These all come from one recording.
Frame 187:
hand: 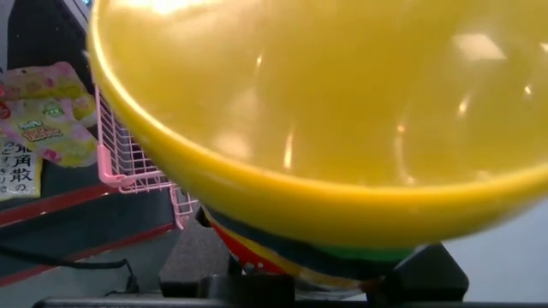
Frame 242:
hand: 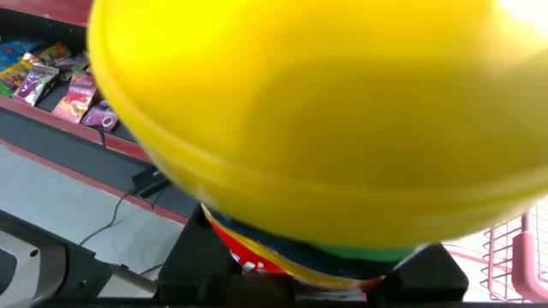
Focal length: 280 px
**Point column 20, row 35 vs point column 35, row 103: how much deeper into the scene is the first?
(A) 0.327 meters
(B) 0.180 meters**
(B)

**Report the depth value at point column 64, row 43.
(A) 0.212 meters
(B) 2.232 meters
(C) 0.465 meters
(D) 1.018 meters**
(D)

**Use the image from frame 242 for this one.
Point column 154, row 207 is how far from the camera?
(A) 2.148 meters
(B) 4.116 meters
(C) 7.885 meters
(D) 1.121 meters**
(D)

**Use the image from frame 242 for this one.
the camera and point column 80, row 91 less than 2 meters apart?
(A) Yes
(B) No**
(A)

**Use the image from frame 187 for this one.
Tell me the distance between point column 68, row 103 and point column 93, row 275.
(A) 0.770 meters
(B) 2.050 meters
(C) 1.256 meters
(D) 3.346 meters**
(A)

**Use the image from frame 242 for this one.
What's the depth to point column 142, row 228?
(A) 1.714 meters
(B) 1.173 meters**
(B)

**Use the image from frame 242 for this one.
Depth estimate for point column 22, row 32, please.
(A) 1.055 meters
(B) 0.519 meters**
(A)

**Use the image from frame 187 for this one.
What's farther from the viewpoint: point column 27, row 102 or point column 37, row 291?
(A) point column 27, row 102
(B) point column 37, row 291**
(B)

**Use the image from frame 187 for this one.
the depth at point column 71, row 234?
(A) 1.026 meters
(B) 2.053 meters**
(A)

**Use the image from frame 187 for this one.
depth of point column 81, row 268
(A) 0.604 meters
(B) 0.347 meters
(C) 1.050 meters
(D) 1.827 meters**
(C)

